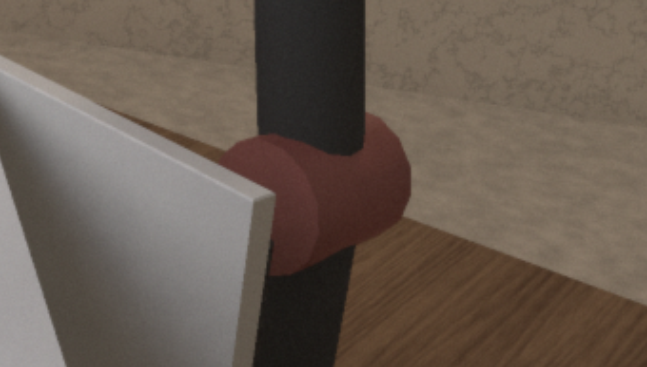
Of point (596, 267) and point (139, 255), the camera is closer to point (139, 255).
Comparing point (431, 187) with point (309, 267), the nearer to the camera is point (309, 267).
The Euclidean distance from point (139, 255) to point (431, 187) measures 2219 millimetres.
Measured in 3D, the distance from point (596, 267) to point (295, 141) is 1945 millimetres.
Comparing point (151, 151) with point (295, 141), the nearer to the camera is point (151, 151).
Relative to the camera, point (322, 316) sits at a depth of 689 millimetres.
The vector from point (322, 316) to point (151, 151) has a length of 196 millimetres.
